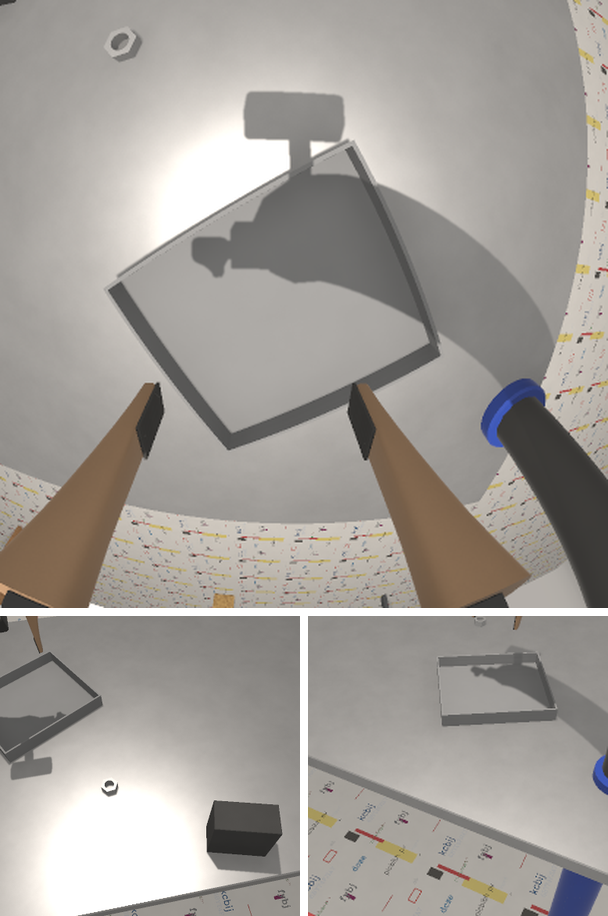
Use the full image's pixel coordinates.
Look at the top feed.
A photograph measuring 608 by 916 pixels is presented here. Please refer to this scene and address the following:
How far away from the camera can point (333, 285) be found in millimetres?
263

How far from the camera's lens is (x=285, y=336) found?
27.5 centimetres

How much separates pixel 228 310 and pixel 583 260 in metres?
1.48

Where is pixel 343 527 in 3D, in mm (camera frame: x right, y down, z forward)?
(241, 1151, 1440)

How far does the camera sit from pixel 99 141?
207 mm

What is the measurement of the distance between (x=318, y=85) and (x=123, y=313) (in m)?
0.23

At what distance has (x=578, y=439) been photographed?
4.758 feet

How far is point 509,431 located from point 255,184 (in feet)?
1.16

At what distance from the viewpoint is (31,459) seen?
1.067 ft

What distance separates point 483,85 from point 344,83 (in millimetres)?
129

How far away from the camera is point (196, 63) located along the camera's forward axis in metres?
0.20

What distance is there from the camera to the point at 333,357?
28.6 centimetres

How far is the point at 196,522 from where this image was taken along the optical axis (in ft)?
4.50

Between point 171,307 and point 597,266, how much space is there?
163.1 centimetres

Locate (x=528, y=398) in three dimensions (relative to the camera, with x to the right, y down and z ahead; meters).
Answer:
(0.258, 0.106, 0.307)

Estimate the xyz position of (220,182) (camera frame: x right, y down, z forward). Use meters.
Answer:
(-0.061, -0.092, 0.230)

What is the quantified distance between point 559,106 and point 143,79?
1.276 ft

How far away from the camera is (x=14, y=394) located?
0.28 m
